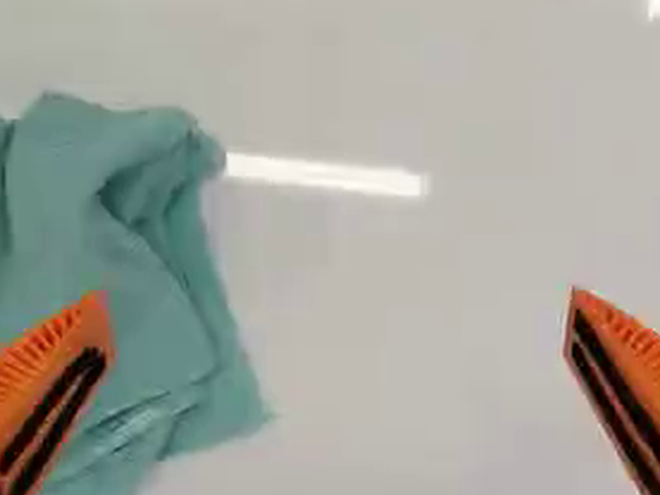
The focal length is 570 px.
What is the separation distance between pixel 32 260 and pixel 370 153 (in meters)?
0.18

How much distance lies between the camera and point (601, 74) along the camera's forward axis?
327mm

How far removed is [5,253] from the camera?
274mm

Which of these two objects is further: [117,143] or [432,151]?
[432,151]

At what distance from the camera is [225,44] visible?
33.2 centimetres

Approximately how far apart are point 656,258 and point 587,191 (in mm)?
51

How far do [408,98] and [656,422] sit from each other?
0.23 meters

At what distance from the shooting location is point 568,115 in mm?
325

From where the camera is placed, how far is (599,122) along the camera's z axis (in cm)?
32.4

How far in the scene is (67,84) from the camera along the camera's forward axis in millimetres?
330

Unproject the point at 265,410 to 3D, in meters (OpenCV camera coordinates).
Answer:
(-0.033, 0.082, 0.304)

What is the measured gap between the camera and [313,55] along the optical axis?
1.084 ft

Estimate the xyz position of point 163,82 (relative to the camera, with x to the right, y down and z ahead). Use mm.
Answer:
(-99, -99, 329)

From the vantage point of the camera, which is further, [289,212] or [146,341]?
[289,212]

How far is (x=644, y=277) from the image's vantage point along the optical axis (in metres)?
0.31

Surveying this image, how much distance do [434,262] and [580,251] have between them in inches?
3.16

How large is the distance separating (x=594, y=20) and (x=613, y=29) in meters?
0.01

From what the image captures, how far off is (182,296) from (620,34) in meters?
0.29

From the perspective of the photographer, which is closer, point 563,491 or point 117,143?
point 117,143

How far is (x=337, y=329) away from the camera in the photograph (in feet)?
1.02

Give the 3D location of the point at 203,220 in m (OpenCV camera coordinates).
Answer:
(-0.070, -0.016, 0.319)
